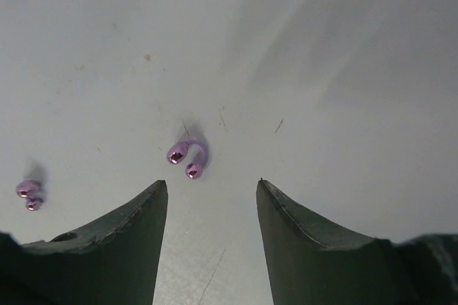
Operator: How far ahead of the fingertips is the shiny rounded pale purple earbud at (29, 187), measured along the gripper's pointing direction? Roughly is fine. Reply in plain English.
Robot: Approximately 5 cm.
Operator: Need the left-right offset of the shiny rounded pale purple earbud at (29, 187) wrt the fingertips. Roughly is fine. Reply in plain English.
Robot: 16 cm left to line up with the shiny rounded pale purple earbud at (29, 187).
